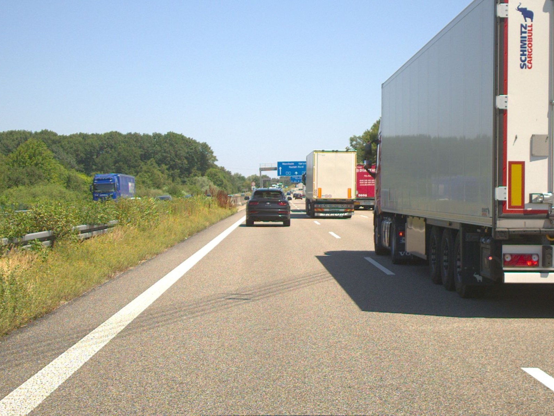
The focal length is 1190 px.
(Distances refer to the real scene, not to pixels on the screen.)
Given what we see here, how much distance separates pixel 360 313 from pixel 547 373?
514 centimetres

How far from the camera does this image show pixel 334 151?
68.8 metres

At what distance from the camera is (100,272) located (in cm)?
2007

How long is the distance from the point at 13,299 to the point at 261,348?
10.7ft

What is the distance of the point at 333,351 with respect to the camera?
37.8 feet

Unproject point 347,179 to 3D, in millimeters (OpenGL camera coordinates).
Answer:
(4072, 1649, -68717)

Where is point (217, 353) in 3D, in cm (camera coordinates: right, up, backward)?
(-57, -138, -1143)

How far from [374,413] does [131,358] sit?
333 cm

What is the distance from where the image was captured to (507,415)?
8.27m

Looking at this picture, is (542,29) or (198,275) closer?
(542,29)

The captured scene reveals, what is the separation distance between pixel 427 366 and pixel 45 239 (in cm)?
1237

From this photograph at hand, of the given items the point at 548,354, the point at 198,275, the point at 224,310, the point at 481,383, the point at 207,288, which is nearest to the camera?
the point at 481,383

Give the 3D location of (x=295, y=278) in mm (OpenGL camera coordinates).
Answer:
(333, -1239, -21086)

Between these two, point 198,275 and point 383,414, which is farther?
point 198,275

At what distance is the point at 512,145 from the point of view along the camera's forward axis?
1328 centimetres

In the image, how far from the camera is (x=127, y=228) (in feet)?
105

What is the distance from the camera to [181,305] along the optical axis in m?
16.0

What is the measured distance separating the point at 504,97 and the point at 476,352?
370cm

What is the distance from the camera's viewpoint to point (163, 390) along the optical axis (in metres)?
9.24

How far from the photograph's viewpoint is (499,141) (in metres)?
14.3

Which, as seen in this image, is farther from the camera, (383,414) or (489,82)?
(489,82)

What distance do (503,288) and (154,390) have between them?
7.21m

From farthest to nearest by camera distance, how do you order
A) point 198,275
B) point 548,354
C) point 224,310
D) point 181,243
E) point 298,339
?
point 181,243 > point 198,275 > point 224,310 > point 298,339 > point 548,354
